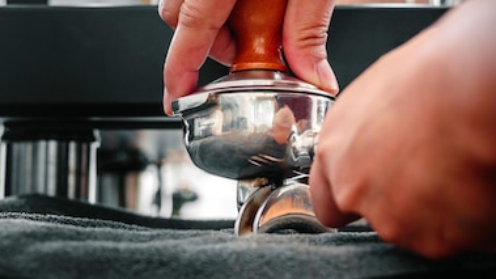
please estimate depth for the chrome machine part at (253, 125)
Measure in inches. Roughly is fine. Use a full sentence. From where the picture was taken, the chrome machine part at (253, 125) is about 23 inches away.
distance camera the spot at (53, 22)
Measure in inches. Roughly is fine. Use a full sentence. The distance from the camera to the spot at (53, 22) is 32 inches.
Relative to the camera, is the spot at (361, 22) farther off than the spot at (348, 148)? Answer yes or no. yes
If you stretched a string from the spot at (412, 88) straight to the chrome machine part at (253, 125), how long would it be (inches)? Roughly is fine. Use a full sentence. The segment joining the spot at (412, 88) and the chrome machine part at (253, 125) has a length of 6 inches.
